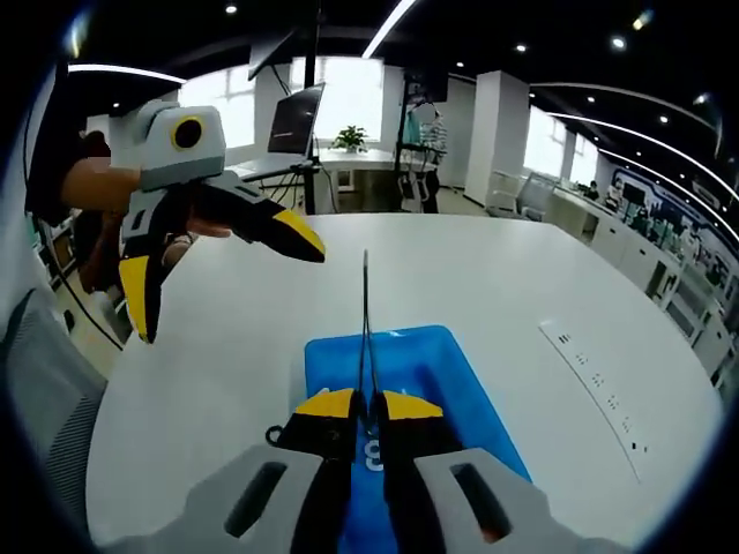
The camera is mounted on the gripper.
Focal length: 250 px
<question>Check whether the surface at x=177, y=328 lies at a greater depth than the surface at x=228, y=299. Write 1 for yes and 0 for no.</question>
<answer>0</answer>
<question>Is the surface at x=341, y=76 out past 5700 mm from the camera? Write 1 for yes and 0 for no.</question>
<answer>0</answer>
<question>Looking at this photo, would you say the surface at x=495, y=322 is nearer to the camera than the surface at x=523, y=134? Write 1 for yes and 0 for no.</question>
<answer>1</answer>
<question>In this picture, how far from the camera is the surface at x=245, y=349?</question>
<answer>229 mm</answer>
<question>Please give distance of the surface at x=228, y=299 from the surface at x=245, y=349.</question>
<answer>101 mm</answer>
<question>At what distance from the camera does the surface at x=394, y=350 appear?</question>
<answer>203 mm</answer>
